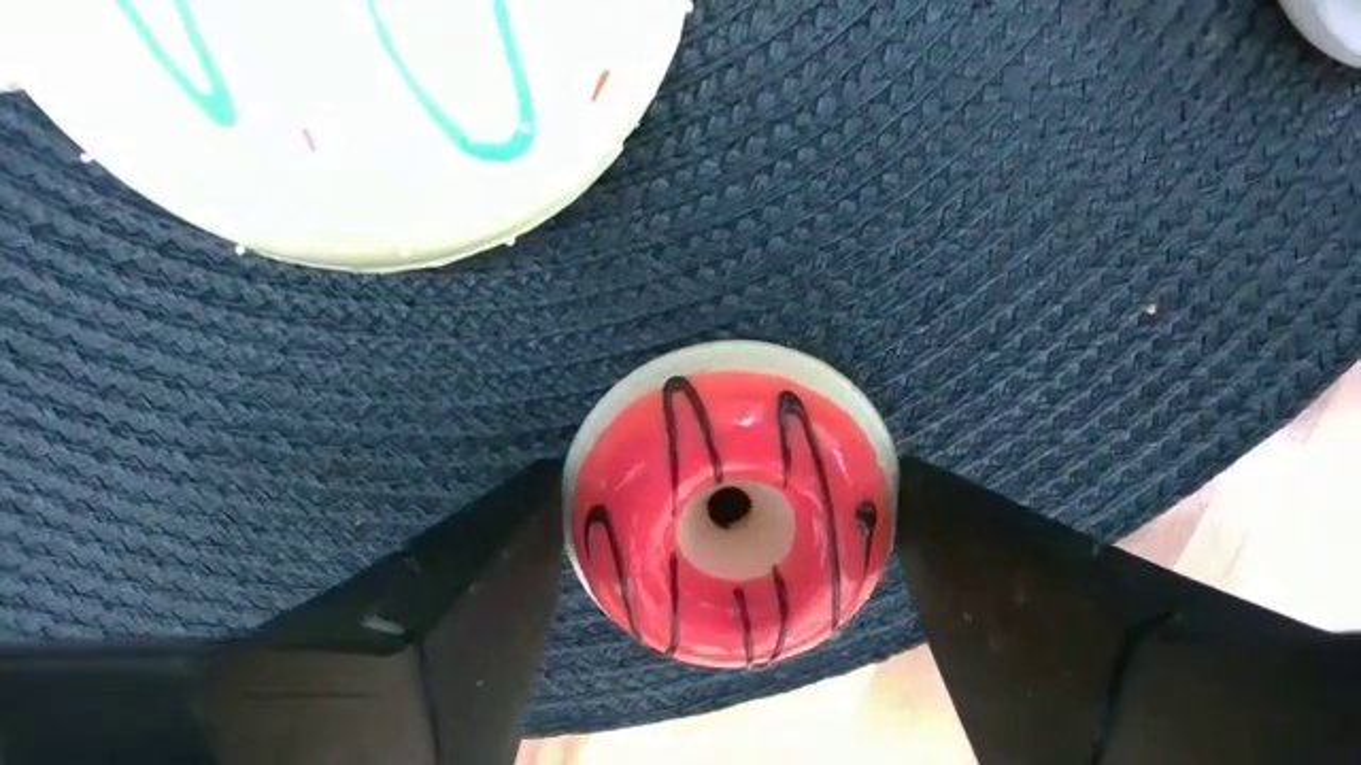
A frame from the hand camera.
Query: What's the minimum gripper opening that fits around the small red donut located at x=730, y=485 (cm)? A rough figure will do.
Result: 4 centimeters
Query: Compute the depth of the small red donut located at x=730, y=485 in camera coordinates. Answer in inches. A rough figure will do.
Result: 4 inches
